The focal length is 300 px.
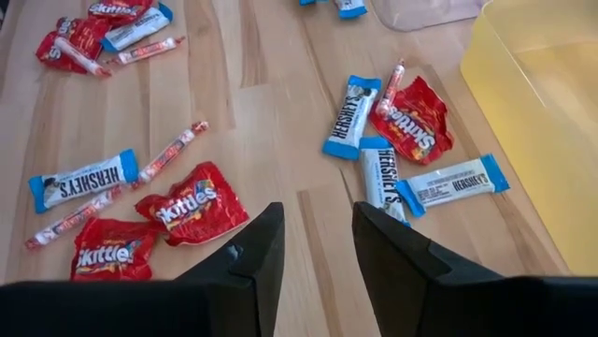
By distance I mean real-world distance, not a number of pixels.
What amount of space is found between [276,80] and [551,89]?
0.285 m

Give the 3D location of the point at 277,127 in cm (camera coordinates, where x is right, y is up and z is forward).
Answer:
(-1.8, 3.8, 30.3)

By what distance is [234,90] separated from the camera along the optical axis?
0.326 m

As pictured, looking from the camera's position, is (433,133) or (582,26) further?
(582,26)

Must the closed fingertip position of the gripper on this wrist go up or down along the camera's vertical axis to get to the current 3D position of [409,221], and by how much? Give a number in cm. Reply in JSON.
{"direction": "down", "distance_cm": 2.8}

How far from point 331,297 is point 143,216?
17.4cm

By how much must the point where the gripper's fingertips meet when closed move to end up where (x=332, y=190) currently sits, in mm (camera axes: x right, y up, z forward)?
(21, -3, 162)

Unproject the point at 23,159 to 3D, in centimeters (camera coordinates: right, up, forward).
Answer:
(-26.9, 0.7, 29.8)

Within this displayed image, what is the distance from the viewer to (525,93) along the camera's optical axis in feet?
0.785

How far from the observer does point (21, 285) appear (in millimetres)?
35

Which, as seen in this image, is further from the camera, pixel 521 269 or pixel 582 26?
pixel 582 26

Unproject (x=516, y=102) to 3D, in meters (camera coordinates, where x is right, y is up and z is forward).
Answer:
(0.183, 0.053, 0.251)

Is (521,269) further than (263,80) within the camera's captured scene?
No

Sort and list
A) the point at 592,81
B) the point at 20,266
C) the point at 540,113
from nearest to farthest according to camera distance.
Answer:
the point at 540,113
the point at 20,266
the point at 592,81

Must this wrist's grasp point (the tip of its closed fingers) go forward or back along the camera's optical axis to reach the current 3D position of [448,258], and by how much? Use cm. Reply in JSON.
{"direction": "back", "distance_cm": 4.3}

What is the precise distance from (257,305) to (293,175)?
21.9 centimetres

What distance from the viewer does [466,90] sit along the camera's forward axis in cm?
31.2

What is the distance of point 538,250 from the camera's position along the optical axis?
24.2 cm

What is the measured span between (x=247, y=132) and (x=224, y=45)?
0.409 ft

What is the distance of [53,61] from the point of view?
34.9 centimetres

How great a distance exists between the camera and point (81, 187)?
10.63 inches

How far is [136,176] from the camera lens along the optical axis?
27.8 cm

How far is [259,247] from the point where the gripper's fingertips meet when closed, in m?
0.042

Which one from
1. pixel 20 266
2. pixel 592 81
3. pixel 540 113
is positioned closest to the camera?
pixel 540 113

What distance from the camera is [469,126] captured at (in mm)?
294

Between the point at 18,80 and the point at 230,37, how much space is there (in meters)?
0.245

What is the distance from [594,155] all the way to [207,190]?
35.0 centimetres
